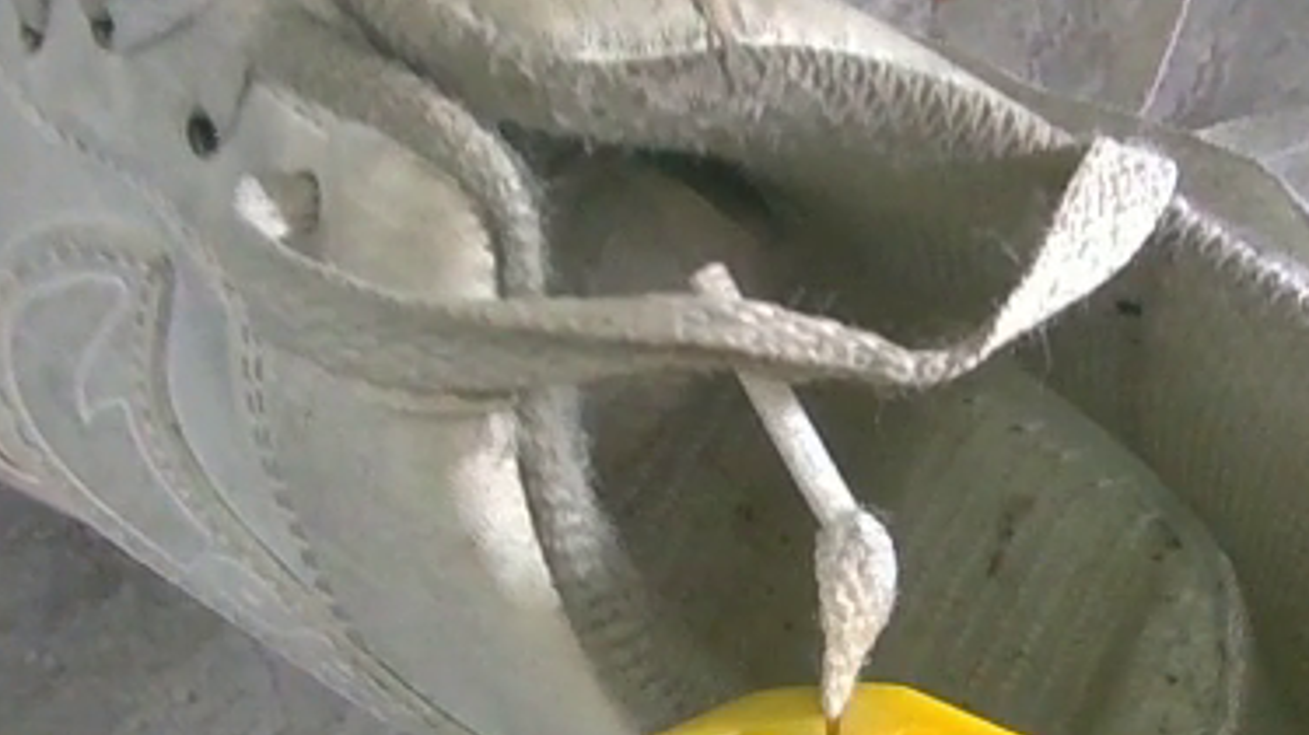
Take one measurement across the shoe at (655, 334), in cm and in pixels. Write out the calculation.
Physical size ≈ 7.0 cm
Edges: (436, 734), (837, 4)
Apparent size = √((837 - 436)² + (734 - 4)²) = 833 px
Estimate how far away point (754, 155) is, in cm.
11.1
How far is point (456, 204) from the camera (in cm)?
9.1
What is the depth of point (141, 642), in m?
0.178
